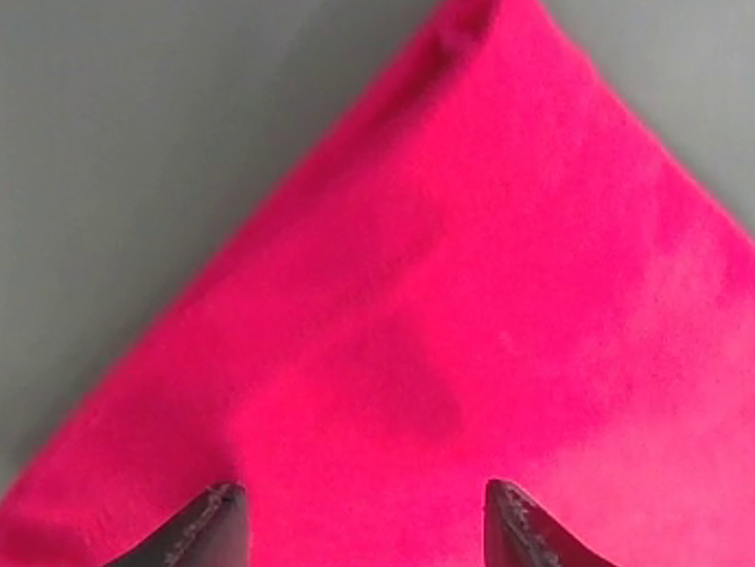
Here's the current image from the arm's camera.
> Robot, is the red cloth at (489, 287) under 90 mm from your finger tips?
Yep
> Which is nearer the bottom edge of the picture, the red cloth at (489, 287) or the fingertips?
The fingertips
